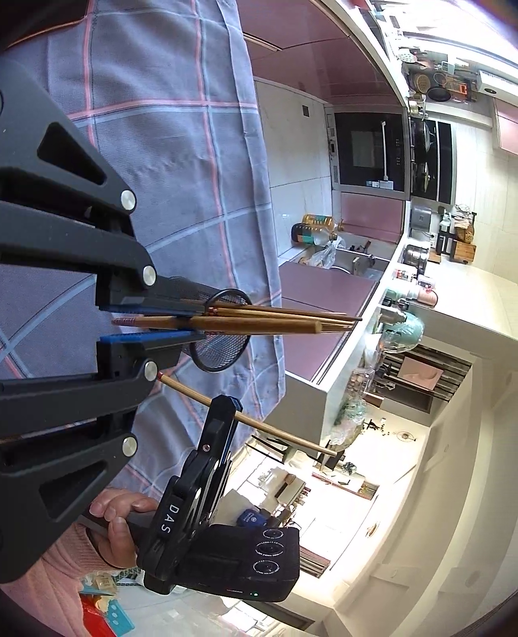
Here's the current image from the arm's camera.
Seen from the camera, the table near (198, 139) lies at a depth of 0.229 meters.
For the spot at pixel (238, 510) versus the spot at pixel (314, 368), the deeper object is the spot at pixel (238, 510).
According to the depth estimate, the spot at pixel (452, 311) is 1.433 meters from the camera.
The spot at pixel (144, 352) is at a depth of 0.078 meters.
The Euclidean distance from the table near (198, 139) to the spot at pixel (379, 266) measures 1.609 meters.
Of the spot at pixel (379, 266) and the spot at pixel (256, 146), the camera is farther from the spot at pixel (379, 266).
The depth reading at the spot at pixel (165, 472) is 0.353 meters.
